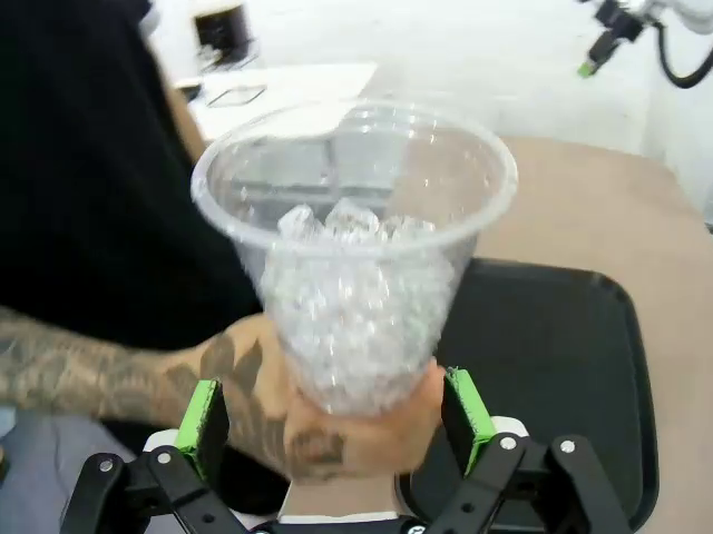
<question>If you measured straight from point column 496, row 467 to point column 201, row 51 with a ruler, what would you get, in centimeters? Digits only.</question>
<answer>108.4</answer>
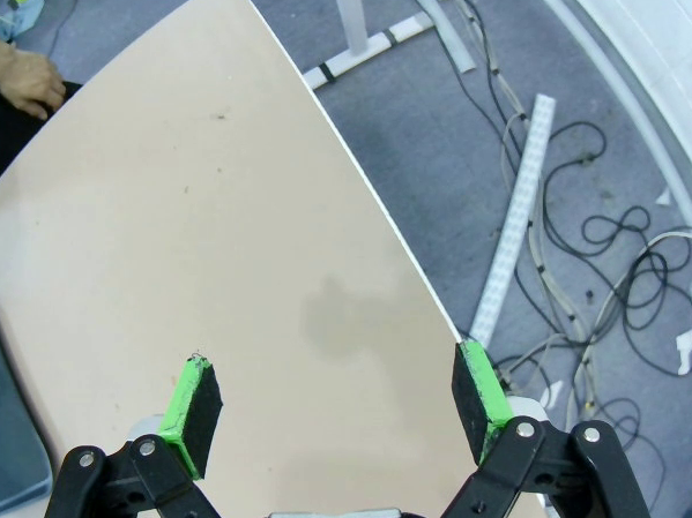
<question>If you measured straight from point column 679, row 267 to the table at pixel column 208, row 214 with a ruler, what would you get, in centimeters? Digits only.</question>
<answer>116.0</answer>
